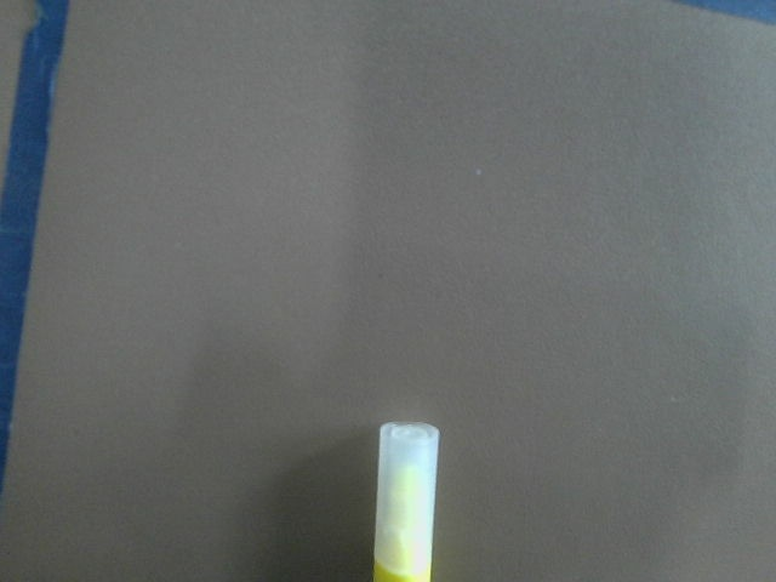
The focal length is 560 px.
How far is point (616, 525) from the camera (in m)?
0.16
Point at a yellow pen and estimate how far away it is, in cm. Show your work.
Pixel: (408, 443)
Opposite edges: (378, 501), (433, 503)
Apparent size = √((433 - 378)² + (503 - 501)²) = 55 px
Actual size ≈ 1.5 cm
Distance = focal length · actual size / apparent size = 560 · 1.5 / 55 = 15.3 cm
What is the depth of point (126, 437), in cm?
15.3
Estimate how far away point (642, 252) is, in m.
0.15
